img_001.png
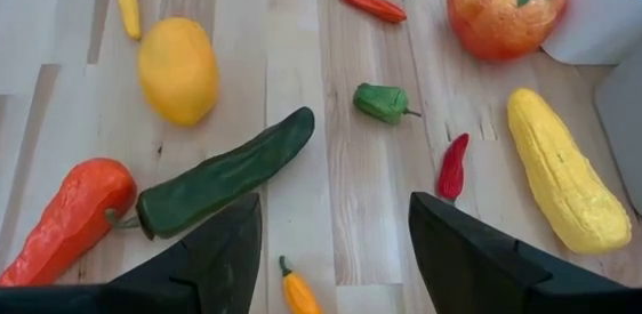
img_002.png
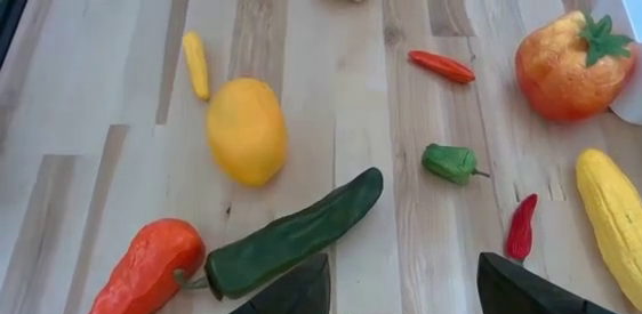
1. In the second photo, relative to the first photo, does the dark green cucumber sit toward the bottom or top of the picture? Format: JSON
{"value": "bottom"}
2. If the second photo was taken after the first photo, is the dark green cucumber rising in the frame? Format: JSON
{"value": "no"}
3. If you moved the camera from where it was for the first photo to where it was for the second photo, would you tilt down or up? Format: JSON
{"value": "up"}
